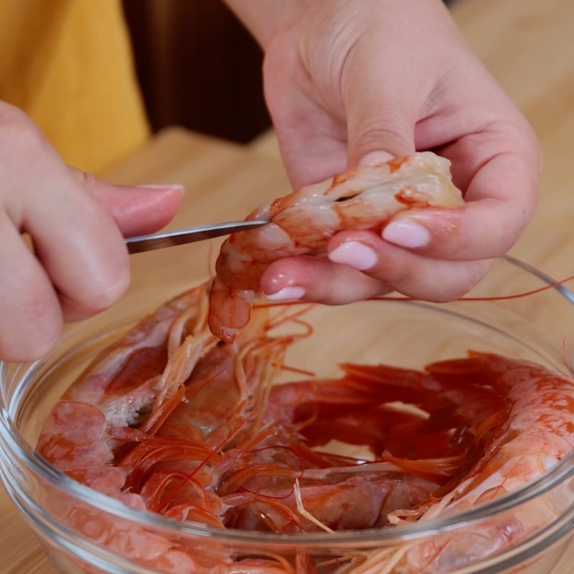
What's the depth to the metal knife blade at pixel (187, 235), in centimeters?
41.1 centimeters

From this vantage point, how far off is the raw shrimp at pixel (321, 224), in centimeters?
41.8 centimeters

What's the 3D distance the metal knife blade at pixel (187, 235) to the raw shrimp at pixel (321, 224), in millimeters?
38 millimeters

